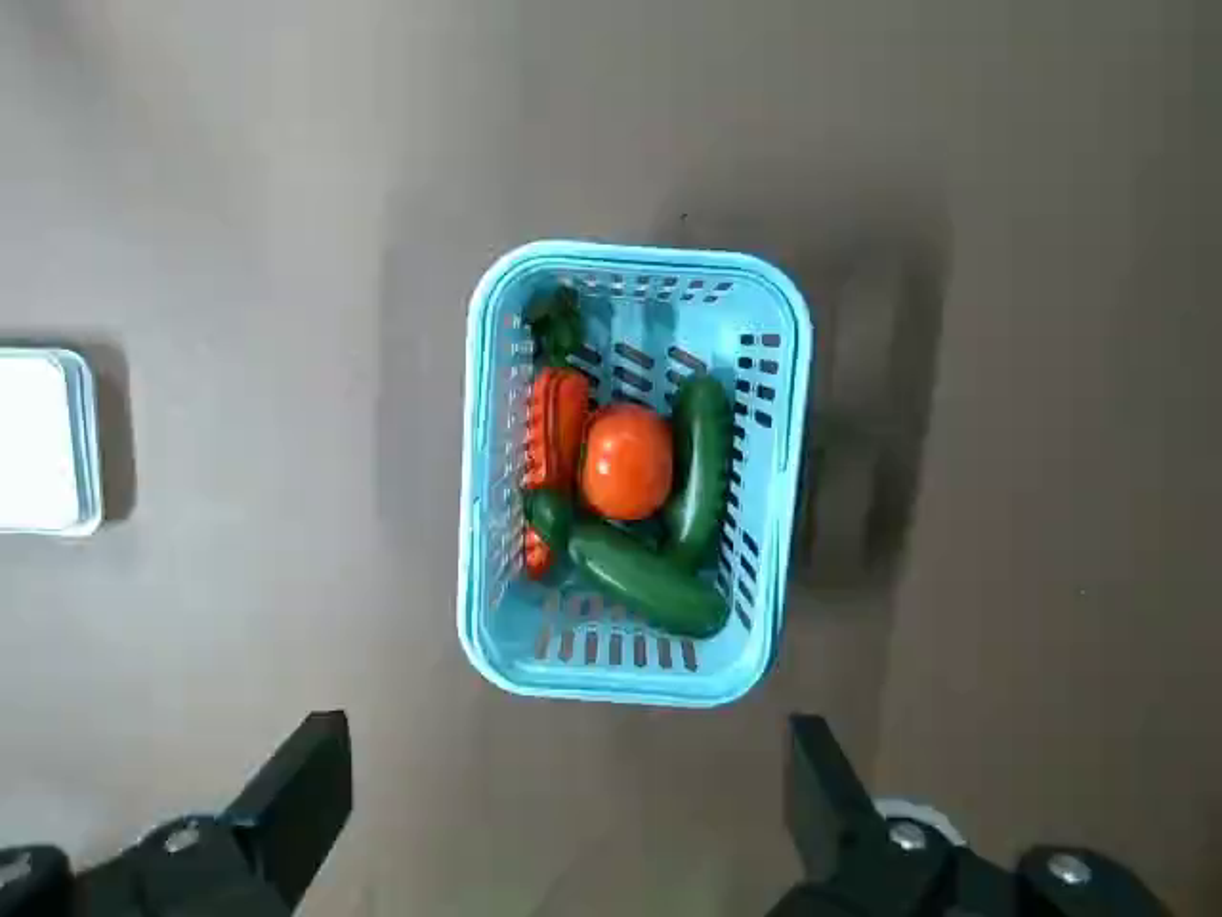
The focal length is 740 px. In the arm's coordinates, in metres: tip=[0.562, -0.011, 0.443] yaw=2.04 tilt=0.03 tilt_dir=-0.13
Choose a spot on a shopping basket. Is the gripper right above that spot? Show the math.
Shopping basket: pixel (774, 480)
Where the gripper would land: (612, 466)
Gap right in the image ~ 0.099 m
Gap up in the image ~ 0.003 m
Image right, in the arm's axes = (cos(yaw), sin(yaw)) = (cos(2.04), sin(2.04)) = (-0.452, 0.892)
Image up, in the arm's axes = (-sin(yaw), cos(yaw)) = (-0.892, -0.452)
Move = gap right * image right + gap up * image up = 0.099 * (-0.452, 0.892) + 0.003 * (-0.892, -0.452) = (-0.047, 0.087) m
New position = tip + move = (0.562, -0.011) + (-0.047, 0.087) = (0.515, 0.076) m
Distance to move = sqrt((-0.047)**2 + 0.087**2) = 0.099 m
Lined up (within 0.02 m)? 0.099 >= 0.02, so no
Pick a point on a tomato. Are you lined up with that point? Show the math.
Tomato: pixel (629, 465)
Where the gripper would land: (612, 466)
Gap right in the image ~ 0.012 m
Gap up in the image ~ 0.002 m
Image right, in the arm's axes = (cos(yaw), sin(yaw)) = (cos(2.04), sin(2.04)) = (-0.452, 0.892)
Image up, in the arm's axes = (-sin(yaw), cos(yaw)) = (-0.892, -0.452)
Move = gap right * image right + gap up * image up = 0.012 * (-0.452, 0.892) + 0.002 * (-0.892, -0.452) = (-0.007, 0.010) m
New position = tip + move = (0.562, -0.011) + (-0.007, 0.010) = (0.555, -0.001) m
Distance to move = sqrt((-0.007)**2 + 0.010**2) = 0.012 m
Lined up (within 0.02 m)? 0.012 < 0.02, so yes
